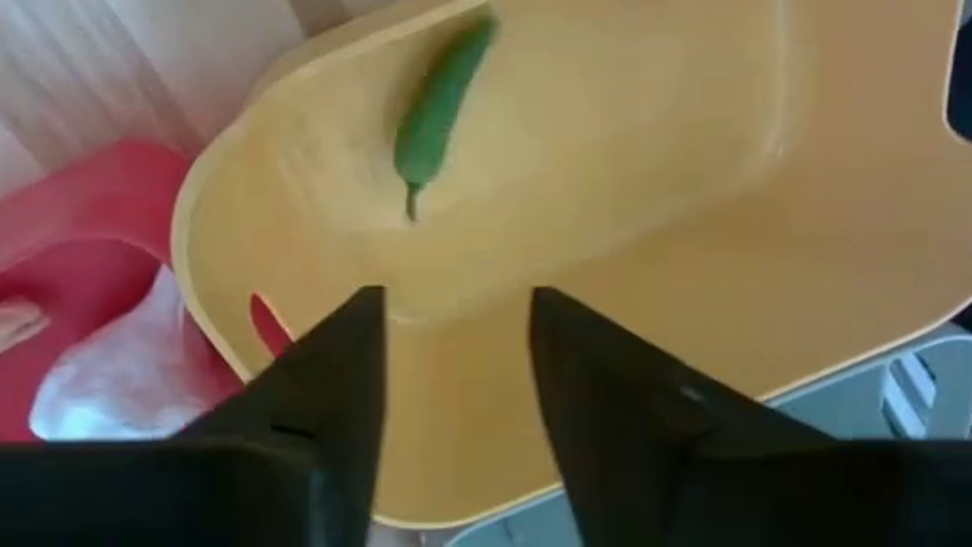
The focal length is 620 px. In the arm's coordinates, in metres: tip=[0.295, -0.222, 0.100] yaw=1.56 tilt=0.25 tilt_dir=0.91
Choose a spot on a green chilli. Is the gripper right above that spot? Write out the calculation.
Green chilli: pixel (437, 103)
Going straight down, the gripper lands at: (372, 122)
Gap right in the image ≈ 0.019 m
Gap up in the image ≈ 0.007 m
Image right, in the arm's axes = (cos(yaw), sin(yaw)) = (cos(1.56), sin(1.56)) = (0.011, 1.000)
Image up, in the arm's axes = (-sin(yaw), cos(yaw)) = (-1.000, 0.011)
Move = gap right * image right + gap up * image up = 0.019 * (0.011, 1.000) + 0.007 * (-1.000, 0.011) = (-0.007, 0.019) m
New position = tip + move = (0.295, -0.222) + (-0.007, 0.019) = (0.288, -0.203) m
Distance to move = sqrt((-0.007)^2 + 0.019^2) = 0.02025 m
Lined up (within 0.02 m)? 0.02025 >= 0.02, so no
